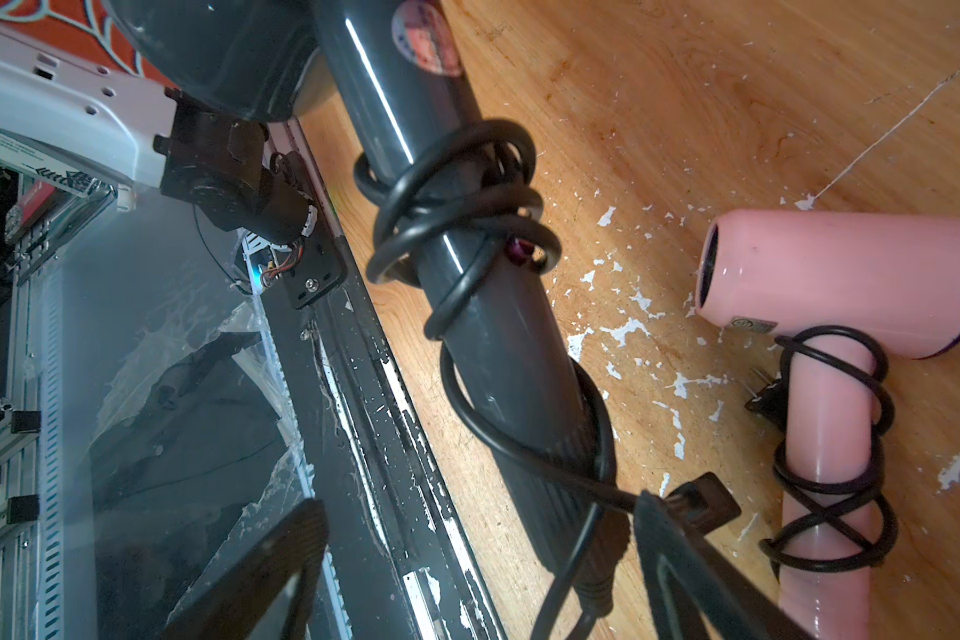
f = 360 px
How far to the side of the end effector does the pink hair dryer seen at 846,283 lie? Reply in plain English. Should be 19.3 cm right.
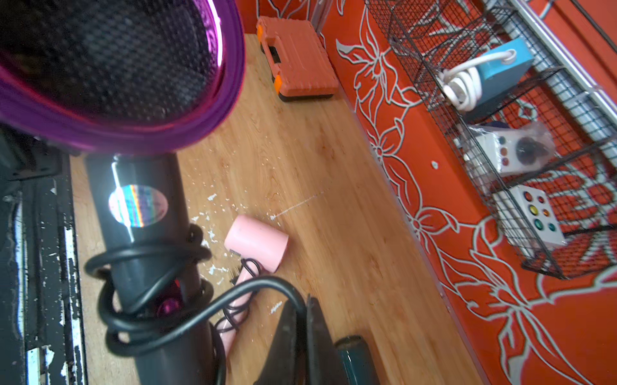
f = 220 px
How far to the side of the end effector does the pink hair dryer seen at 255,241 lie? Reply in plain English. Should be 8.8 cm left.
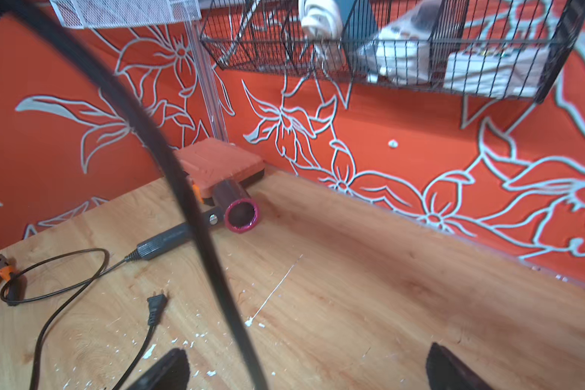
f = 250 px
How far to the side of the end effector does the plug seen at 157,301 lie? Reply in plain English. Should be 24.5 cm left.
